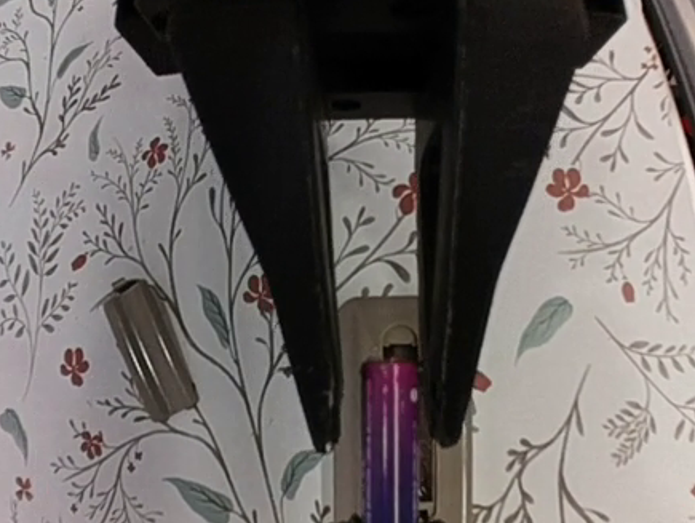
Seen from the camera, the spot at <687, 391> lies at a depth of 18.2 centimetres.
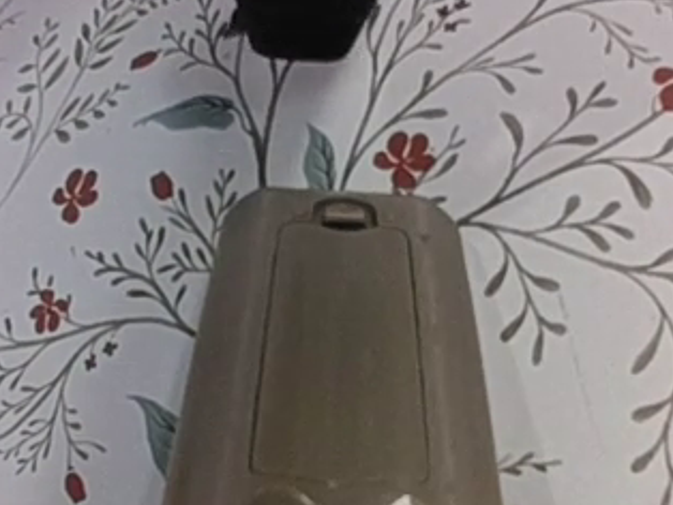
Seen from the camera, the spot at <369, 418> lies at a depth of 9.8 centimetres.
